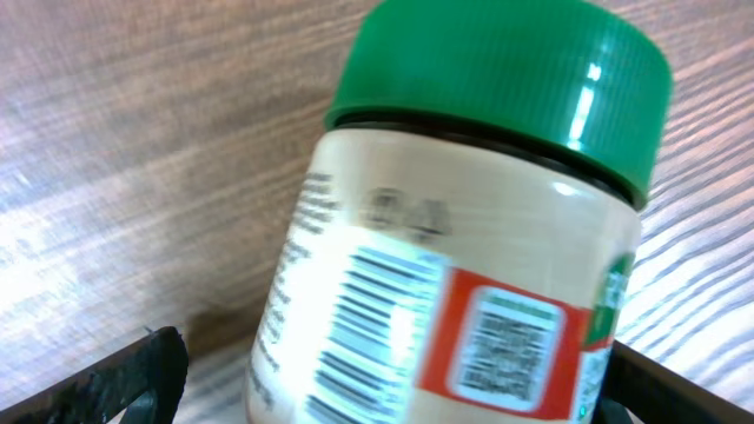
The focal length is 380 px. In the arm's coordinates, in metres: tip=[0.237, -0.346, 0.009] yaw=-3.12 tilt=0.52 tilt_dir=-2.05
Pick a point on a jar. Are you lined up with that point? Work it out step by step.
Jar: pixel (456, 258)
Going straight down, the gripper lands at: (374, 347)
Offset right in the image: about 0.003 m
Offset up in the image: about 0.026 m
Image right, in the arm's axes = (cos(yaw), sin(yaw)) = (cos(-3.12), sin(-3.12)) = (-1.000, -0.022)
Image up, in the arm's axes = (-sin(yaw), cos(yaw)) = (0.022, -1.000)
Move = offset right * image right + offset up * image up = 0.003 * (-1.000, -0.022) + 0.026 * (0.022, -1.000) = (-0.002, -0.026) m
New position = tip + move = (0.237, -0.346) + (-0.002, -0.026) = (0.235, -0.372) m
Distance to move = sqrt((-0.002)^2 + (-0.026)^2) = 0.026 m
Lined up (within 0.02 m)? 0.026 >= 0.02, so no
